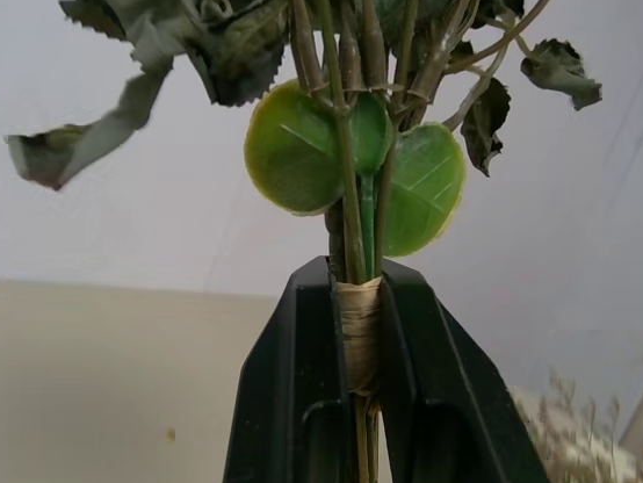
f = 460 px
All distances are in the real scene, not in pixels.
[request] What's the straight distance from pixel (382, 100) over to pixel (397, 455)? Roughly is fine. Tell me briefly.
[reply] About 6 cm, straight-line.
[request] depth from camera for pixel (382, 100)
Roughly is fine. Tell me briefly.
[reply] About 8 cm from the camera.
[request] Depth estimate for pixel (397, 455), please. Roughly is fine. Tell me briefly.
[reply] Maybe 7 cm.
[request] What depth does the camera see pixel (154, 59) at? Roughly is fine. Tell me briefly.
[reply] Close to 9 cm.
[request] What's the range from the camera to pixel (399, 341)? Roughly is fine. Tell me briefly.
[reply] It's roughly 7 cm from the lens.
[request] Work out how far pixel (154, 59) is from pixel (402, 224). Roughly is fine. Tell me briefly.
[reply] Looks like 6 cm.
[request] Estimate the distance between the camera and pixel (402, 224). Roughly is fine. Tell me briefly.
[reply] 9 cm from the camera.
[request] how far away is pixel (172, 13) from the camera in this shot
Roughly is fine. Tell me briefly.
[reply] Maybe 8 cm.
